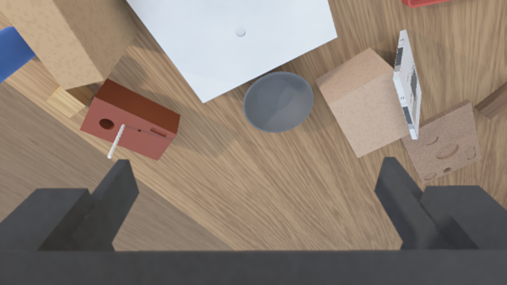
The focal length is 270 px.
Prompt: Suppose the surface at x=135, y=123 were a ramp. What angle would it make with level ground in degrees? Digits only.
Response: 0

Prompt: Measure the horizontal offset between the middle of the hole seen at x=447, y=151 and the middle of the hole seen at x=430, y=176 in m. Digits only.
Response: 0.077

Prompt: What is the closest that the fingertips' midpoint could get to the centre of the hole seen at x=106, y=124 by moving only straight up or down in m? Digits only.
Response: 0.247

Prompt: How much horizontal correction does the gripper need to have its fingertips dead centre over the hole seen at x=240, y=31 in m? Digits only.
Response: 0.039

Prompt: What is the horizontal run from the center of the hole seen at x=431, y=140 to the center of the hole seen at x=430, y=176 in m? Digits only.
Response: 0.123

